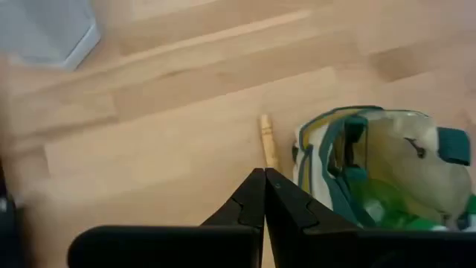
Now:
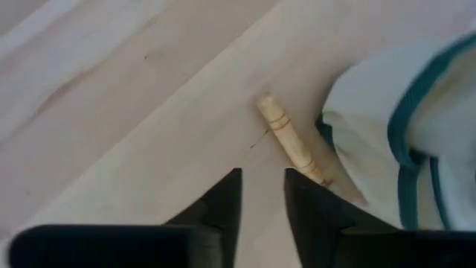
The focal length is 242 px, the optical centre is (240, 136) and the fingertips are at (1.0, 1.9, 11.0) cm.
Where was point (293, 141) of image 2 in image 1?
[270, 146]
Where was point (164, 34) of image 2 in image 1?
[230, 67]
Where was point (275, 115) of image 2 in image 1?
[265, 126]
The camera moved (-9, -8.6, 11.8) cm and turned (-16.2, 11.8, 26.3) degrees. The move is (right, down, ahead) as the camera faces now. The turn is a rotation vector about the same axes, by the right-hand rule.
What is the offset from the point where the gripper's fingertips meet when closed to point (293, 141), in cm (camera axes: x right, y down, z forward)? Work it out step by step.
Same point in image 1: (270, 146)
Lens distortion: small
Corrected for the turn = (270, 146) rotated by (16.2, -11.8, -26.3) degrees = (207, 75)
Disparity in x = 207 − 293 = -86 px
Pixels from centre = 207 − 240 = -33 px
Depth = (focal length × move right − pixels from centre × move ahead) / disparity = (242 × (-9) − (-33) × 11.8) / (-86) = (-2178 − (-389.4)) / (-86) = -1788.6 / (-86) = 20.8 cm
Right of the camera = (x − centre x) × depth / focal length = (293 − 240) × 20.8 / 242 = 4.6 cm
Down from the camera = (y − centre y) × depth / focal length = (141 − 136) × 20.8 / 242 = 0.4 cm
Offset = (right, down, depth) − fingertips = (4.6, 0.4, 20.8) − (1.0, 1.9, 11.0) = (3.6, -1.5, 9.8) cm
Is that point where the fingertips would close? no
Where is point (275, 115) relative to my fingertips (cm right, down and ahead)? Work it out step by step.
Same point in image 1: (265, 126)
Lens distortion: small
Corrected for the turn = (265, 126) rotated by (16.2, -11.8, -26.3) degrees = (193, 58)
Disparity in x = 193 − 275 = -82 px
Pixels from centre = 193 − 240 = -47 px
Depth = (focal length × move right − pixels from centre × move ahead) / disparity = (242 × (-9) − (-47) × 11.8) / (-82) = (-2178 − (-554.6)) / (-82) = -1623.4 / (-82) = 19.8 cm
Right of the camera = (x − centre x) × depth / focal length = (275 − 240) × 19.8 / 242 = 2.9 cm
Down from the camera = (y − centre y) × depth / focal length = (115 − 136) × 19.8 / 242 = -1.7 cm
Offset = (right, down, depth) − fingertips = (2.9, -1.7, 19.8) − (1.0, 1.9, 11.0) = (1.9, -3.6, 8.8) cm
Is that point where the fingertips would close? no
